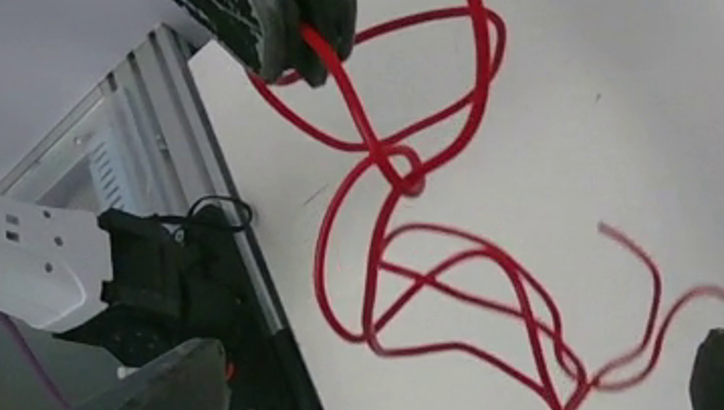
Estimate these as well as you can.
[request] Compared with point column 53, row 225, is point column 368, row 99 closer to the camera?
(a) No (b) Yes
[reply] a
[request] Kindly provide the distance between point column 374, row 392 and point column 23, row 104.
(a) 1.58 m (b) 0.27 m (c) 0.88 m (d) 0.49 m
[reply] d
[request] Quick one: depth of point column 69, row 194?
(a) 0.19 m (b) 0.86 m (c) 0.32 m (d) 0.52 m
[reply] b
[request] What is the depth separation between point column 581, row 17 and point column 23, row 104, the farther of the two?
(a) 0.30 m (b) 2.56 m (c) 0.61 m (d) 1.25 m
[reply] a
[request] Less than 0.8 m between the lens and point column 355, row 354?
(a) No (b) Yes
[reply] b
[request] Along the viewing direction, how far away is point column 374, row 392?
(a) 0.39 m (b) 0.58 m
[reply] b
[request] Straight-line distance, point column 53, row 225 to point column 355, row 354?
(a) 0.21 m (b) 0.40 m (c) 0.76 m (d) 0.11 m
[reply] a
